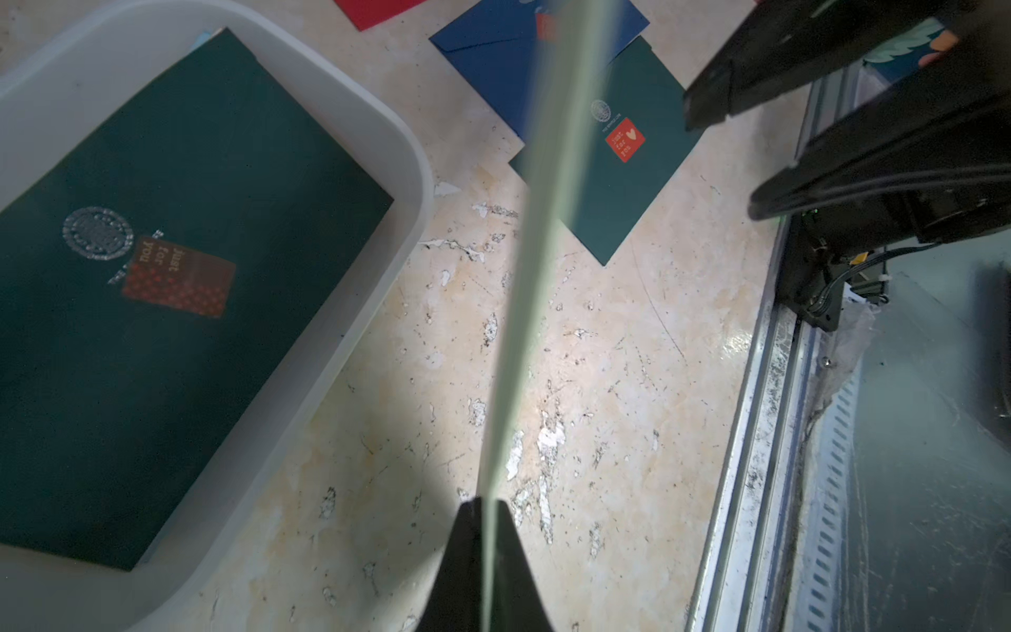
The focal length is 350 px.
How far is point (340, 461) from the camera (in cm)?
20.5
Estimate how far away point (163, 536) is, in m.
0.167
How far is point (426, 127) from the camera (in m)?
0.268
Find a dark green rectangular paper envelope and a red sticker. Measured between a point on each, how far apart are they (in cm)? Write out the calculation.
Dark green rectangular paper envelope: pixel (131, 380), depth ≈ 15.4 cm
Red sticker: pixel (177, 277), depth ≈ 16.2 cm
Difference across the image ≈ 4.5 cm
Depth difference = 16.2 - 15.4 = 0.8 cm
Distance = sqrt(difference across the image^2 + depth difference^2) = sqrt(4.5^2 + 0.8^2) = 4.6 cm
